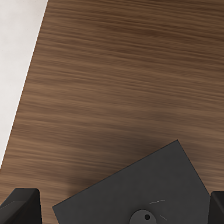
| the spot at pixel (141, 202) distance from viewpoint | 18 cm |
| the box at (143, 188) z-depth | 18 cm |
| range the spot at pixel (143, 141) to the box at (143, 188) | 8 cm |
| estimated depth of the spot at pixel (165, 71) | 27 cm |
